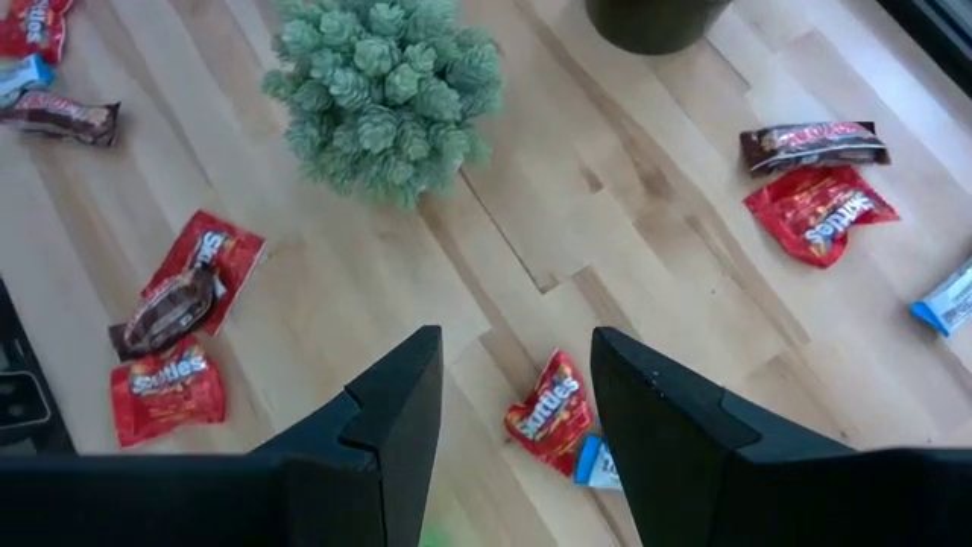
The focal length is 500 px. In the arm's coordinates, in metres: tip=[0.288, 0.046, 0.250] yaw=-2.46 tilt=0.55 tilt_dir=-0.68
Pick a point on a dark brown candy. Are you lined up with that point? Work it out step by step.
Dark brown candy: at (831, 143)
Spot straight below the gripper: (544, 359)
Error right in the image ≈ 0.208 m
Error up in the image ≈ 0.152 m
Image right, in the arm's axes = (cos(yaw), sin(yaw)) = (cos(-2.46), sin(-2.46)) = (-0.777, -0.630)
Image up, in the arm's axes = (-sin(yaw), cos(yaw)) = (0.630, -0.777)
Move = error right * image right + error up * image up = 0.208 * (-0.777, -0.630) + 0.152 * (0.630, -0.777) = (-0.066, -0.249) m
New position = tip + move = (0.288, 0.046) + (-0.066, -0.249) = (0.222, -0.203) m
Distance to move = sqrt((-0.066)^2 + (-0.249)^2) = 0.258 m
Lined up (within 0.02 m)? 0.258 >= 0.02, so no
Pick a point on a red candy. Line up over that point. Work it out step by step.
Red candy: at (808, 205)
Spot straight below the gripper: (544, 359)
Error right in the image ≈ 0.195 m
Error up in the image ≈ 0.110 m
Image right, in the arm's axes = (cos(yaw), sin(yaw)) = (cos(-2.46), sin(-2.46)) = (-0.777, -0.630)
Image up, in the arm's axes = (-sin(yaw), cos(yaw)) = (0.630, -0.777)
Move = error right * image right + error up * image up = 0.195 * (-0.777, -0.630) + 0.110 * (0.630, -0.777) = (-0.082, -0.208) m
New position = tip + move = (0.288, 0.046) + (-0.082, -0.208) = (0.206, -0.162) m
Distance to move = sqrt((-0.082)^2 + (-0.208)^2) = 0.224 m
Already lined up (within 0.02 m)? 0.224 >= 0.02, so no
